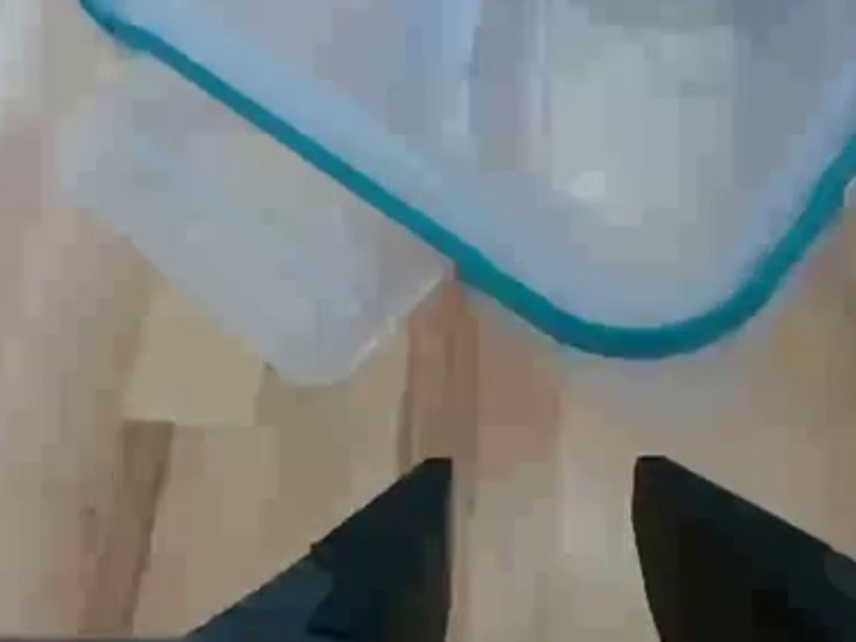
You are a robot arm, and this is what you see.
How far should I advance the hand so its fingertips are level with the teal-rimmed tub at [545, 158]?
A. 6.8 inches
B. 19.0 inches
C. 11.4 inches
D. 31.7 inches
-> A
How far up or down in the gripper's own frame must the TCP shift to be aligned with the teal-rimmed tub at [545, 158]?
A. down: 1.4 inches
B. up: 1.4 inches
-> B
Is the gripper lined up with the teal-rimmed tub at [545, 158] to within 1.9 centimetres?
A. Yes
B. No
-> B
